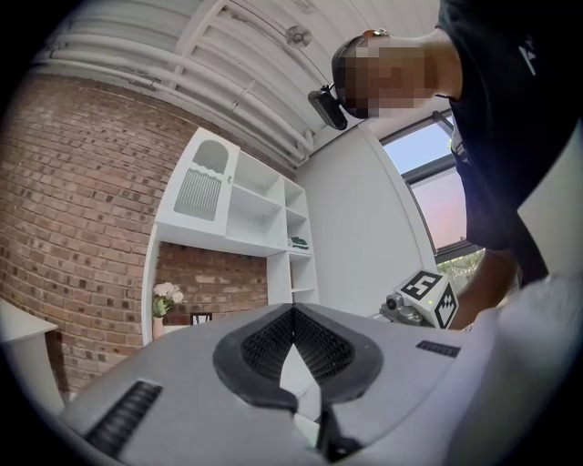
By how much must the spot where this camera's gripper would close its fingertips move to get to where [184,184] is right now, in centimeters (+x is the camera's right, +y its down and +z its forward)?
(-52.3, -28.2, 41.5)

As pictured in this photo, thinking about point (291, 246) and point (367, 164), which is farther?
point (367, 164)

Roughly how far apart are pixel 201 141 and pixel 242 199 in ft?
1.487

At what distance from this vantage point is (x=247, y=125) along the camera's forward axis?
1253 millimetres

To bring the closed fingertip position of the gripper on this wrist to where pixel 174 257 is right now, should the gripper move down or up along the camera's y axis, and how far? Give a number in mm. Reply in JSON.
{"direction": "down", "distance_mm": 90}

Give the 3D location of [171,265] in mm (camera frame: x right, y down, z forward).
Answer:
(-705, 188, 626)

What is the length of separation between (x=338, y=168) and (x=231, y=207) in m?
1.254

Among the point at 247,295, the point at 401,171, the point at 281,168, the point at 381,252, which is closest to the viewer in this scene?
the point at 247,295

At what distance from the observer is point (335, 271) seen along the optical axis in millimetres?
1226

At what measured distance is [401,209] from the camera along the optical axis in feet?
3.198

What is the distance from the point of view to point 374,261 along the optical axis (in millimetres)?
1028

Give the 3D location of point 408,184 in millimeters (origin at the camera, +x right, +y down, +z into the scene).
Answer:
(1225, -521, 1176)

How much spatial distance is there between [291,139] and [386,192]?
1313 millimetres

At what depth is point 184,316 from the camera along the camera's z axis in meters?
0.582

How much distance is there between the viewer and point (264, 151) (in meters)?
1.624

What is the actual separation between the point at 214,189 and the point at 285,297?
2.499ft

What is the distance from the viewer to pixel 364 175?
1257 mm

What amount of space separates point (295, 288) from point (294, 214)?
633 millimetres

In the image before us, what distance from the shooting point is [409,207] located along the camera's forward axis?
0.927m

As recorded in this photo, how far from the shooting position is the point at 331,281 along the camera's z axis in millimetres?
1229

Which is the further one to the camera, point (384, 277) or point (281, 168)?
point (281, 168)

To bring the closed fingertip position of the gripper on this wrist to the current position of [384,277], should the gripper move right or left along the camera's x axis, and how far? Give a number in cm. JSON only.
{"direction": "right", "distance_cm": 71.1}

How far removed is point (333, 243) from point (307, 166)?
3.963 feet

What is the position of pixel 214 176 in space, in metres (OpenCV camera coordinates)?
(-0.432, -0.309, 0.654)

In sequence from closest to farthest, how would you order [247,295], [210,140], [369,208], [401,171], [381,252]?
[210,140] → [247,295] → [381,252] → [369,208] → [401,171]

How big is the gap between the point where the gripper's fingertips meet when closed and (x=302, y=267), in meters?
1.050

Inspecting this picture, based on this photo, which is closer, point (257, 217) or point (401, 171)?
point (257, 217)
